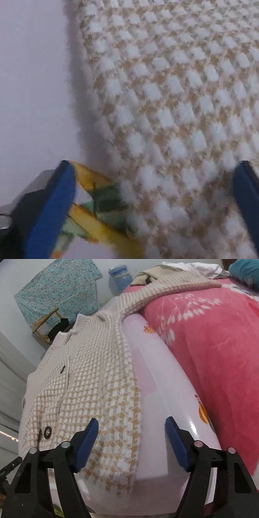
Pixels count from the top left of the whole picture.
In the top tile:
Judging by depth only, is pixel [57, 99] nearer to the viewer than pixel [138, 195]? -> No.
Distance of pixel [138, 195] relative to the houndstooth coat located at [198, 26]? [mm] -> 101
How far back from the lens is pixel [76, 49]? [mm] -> 150
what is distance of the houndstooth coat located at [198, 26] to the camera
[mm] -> 154
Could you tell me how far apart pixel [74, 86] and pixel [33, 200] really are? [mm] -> 69
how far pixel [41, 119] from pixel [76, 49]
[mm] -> 44
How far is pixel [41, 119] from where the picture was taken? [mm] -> 132
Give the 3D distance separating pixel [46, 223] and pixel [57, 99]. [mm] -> 68
